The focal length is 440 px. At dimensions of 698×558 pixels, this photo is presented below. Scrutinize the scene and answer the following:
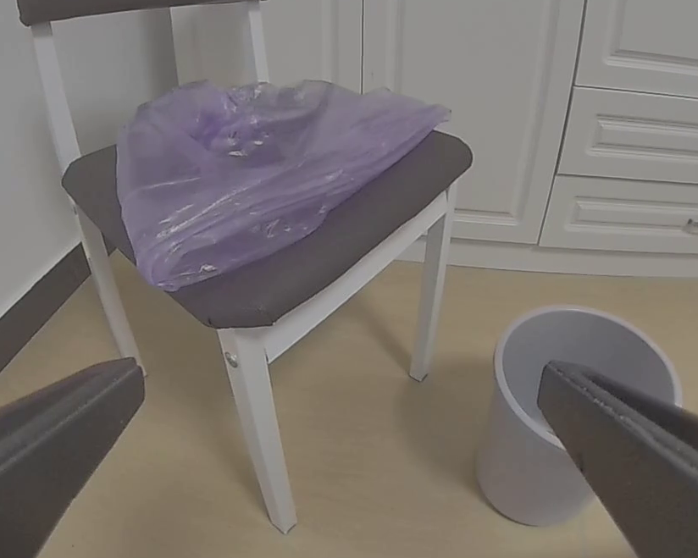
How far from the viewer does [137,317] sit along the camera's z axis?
0.865 meters

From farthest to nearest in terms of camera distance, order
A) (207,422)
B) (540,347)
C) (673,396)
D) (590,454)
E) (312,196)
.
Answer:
(207,422) → (540,347) → (673,396) → (312,196) → (590,454)

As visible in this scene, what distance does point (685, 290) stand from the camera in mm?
910

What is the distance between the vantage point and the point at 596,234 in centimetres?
89.3

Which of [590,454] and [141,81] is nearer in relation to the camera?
[590,454]

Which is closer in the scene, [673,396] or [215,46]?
[673,396]

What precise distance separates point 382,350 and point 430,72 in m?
0.518

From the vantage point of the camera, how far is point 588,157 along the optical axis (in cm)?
77.9

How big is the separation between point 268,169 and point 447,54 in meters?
0.536

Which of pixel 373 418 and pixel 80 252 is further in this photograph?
pixel 80 252

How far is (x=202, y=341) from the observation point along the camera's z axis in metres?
0.830

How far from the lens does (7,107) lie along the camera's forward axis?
0.615 meters

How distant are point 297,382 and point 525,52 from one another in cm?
70.1

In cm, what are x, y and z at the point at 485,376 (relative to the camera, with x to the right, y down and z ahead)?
(23.9, 17.9, 78.2)

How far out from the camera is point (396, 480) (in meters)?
0.639

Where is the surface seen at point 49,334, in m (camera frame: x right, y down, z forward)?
(-0.601, 0.144, 0.806)

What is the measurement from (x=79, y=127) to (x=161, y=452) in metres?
0.672

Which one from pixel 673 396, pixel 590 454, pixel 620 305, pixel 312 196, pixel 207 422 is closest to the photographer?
pixel 590 454

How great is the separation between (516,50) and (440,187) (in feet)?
1.390

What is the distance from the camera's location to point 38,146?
720 millimetres

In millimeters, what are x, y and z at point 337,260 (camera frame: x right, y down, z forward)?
(-9, -14, 340)

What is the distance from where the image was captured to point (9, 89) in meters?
0.605

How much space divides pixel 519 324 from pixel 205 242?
0.423 meters
